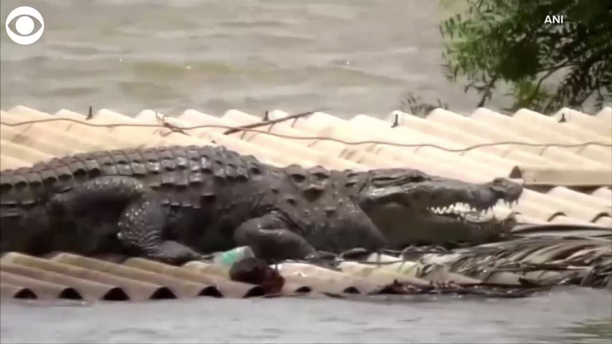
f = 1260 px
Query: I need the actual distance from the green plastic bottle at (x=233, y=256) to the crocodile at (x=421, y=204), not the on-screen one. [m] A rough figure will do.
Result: 0.6
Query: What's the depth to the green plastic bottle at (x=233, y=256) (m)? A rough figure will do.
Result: 3.9
